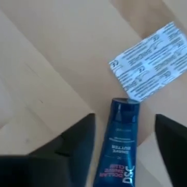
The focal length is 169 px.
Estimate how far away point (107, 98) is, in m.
0.184
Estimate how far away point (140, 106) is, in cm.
18.8
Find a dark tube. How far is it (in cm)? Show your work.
Location: (119, 140)
Endpoints: (103, 142), (137, 144)
Apparent span = √((137 − 103)² + (144 − 142)²) = 34 px
True span ≈ 3.1 cm
Depth = focal length × true span / apparent span = 169 × 3.1 / 34 = 15.4 cm
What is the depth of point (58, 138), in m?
0.071
